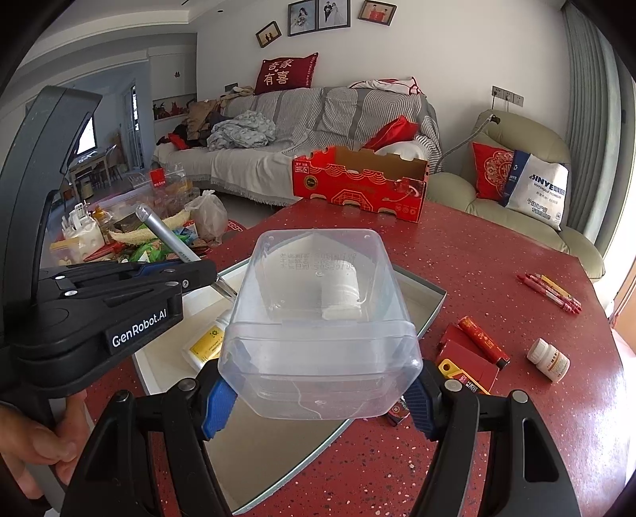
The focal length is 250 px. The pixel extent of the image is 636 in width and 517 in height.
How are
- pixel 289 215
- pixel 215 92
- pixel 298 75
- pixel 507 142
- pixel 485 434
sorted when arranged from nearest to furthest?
1. pixel 485 434
2. pixel 289 215
3. pixel 507 142
4. pixel 298 75
5. pixel 215 92

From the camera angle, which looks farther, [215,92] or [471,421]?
[215,92]

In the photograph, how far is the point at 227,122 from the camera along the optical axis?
67.91 inches

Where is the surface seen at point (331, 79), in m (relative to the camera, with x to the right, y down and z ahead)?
(0.097, -1.677, 1.650)

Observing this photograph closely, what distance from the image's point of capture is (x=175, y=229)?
2.057ft

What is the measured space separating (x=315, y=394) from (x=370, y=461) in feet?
0.41

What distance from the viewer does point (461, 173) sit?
4.155ft

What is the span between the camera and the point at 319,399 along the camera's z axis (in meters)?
0.09

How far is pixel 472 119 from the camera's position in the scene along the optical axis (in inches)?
50.48

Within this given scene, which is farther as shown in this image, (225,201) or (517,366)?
(225,201)

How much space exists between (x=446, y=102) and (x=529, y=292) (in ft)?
5.79

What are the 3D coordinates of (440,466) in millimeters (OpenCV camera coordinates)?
(29, 48, 41)

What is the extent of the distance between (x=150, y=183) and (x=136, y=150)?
181.19 inches

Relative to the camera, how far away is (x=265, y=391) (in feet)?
0.27

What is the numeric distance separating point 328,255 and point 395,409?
146mm

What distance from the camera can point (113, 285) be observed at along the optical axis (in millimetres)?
77

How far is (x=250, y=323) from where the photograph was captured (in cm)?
8.4
